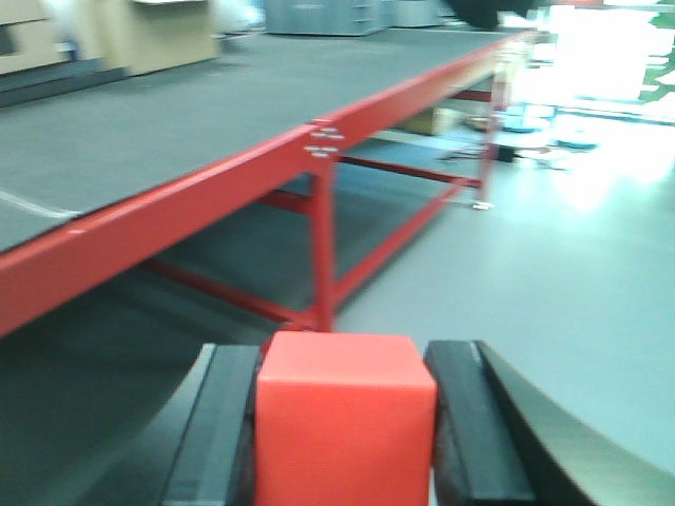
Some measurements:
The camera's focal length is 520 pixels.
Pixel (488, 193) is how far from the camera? ~2.73 m
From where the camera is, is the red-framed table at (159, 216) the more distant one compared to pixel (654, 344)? no
